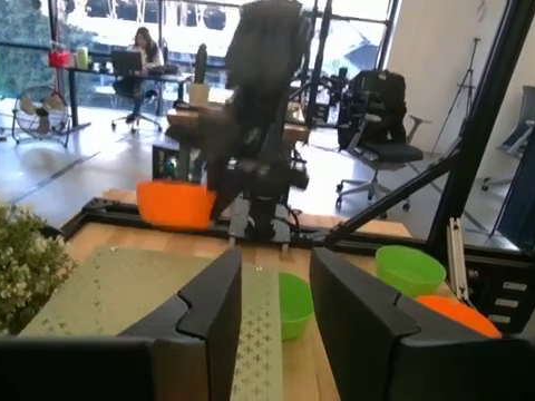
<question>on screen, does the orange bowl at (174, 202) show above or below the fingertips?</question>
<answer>Above.</answer>
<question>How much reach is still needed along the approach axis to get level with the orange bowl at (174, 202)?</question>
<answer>31.3 cm.</answer>
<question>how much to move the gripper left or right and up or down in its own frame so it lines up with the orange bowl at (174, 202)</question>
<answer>Left: 9.7 cm, down: 9.1 cm.</answer>
